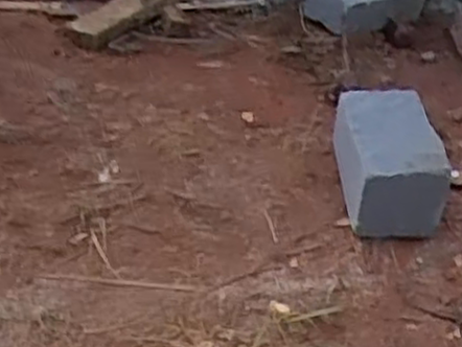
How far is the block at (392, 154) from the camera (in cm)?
98.1
